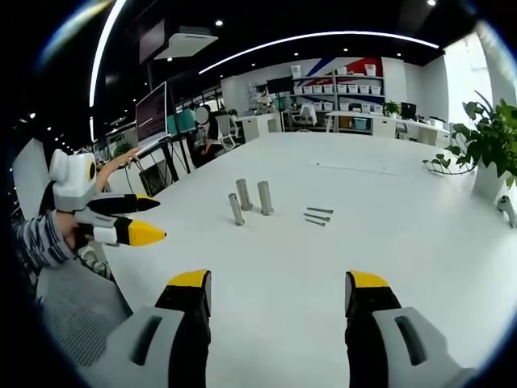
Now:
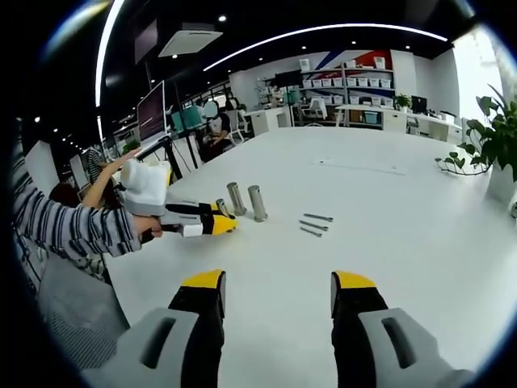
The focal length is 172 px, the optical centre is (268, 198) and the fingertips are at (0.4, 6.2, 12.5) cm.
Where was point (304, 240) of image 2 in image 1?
[309, 232]
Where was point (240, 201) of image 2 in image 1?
[247, 197]
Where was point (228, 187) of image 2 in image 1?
[237, 183]
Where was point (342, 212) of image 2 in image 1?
[341, 208]
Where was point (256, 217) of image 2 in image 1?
[263, 210]
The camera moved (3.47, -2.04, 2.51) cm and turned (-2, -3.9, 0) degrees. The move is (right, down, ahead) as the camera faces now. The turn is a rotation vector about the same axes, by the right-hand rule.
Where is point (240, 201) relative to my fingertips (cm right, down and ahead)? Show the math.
Match in image 1: (247, 197)
Lens distortion: small
With the camera's turn undone = (247, 197) rotated by (2, 3.9, 0) degrees = (259, 191)
Parallax in x = 259 − 240 = 19 px
Pixels from centre = 259 − 268 = -9 px
Depth = (focal length × move right − pixels from centre × move ahead) / parallax = (172 × 3.47 − (-9) × 2.51) / 19 = (596.84 − (-22.59)) / 19 = 619.43 / 19 = 32.6 cm
Right of the camera ≈ -5.4 cm
Down from the camera ≈ 0.7 cm
From the fingertips = (right, down, depth) − fingertips = (-5.4, 0.7, 32.6) − (0.4, 6.2, 12.5) = (-5.8, -5.5, 20.1) cm
Would the fingertips close on that exact spot? no
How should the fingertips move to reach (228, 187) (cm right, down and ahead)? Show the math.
Match in image 1: (237, 183)
Lens distortion: small
With the camera's turn undone = (237, 183) rotated by (2, 3.9, 0) degrees = (249, 177)
Parallax in x = 249 − 228 = 21 px
Pixels from centre = 249 − 268 = -19 px
Depth = (focal length × move right − pixels from centre × move ahead) / parallax = (172 × 3.47 − (-19) × 2.51) / 21 = (596.84 − (-47.69)) / 21 = 644.53 / 21 = 30.7 cm
Right of the camera ≈ -7.4 cm
Down from the camera ≈ -1.8 cm
From the fingertips = (right, down, depth) − fingertips = (-7.4, -1.8, 30.7) − (0.4, 6.2, 12.5) = (-7.8, -8.0, 18.2) cm
Would the fingertips close on that exact spot? no
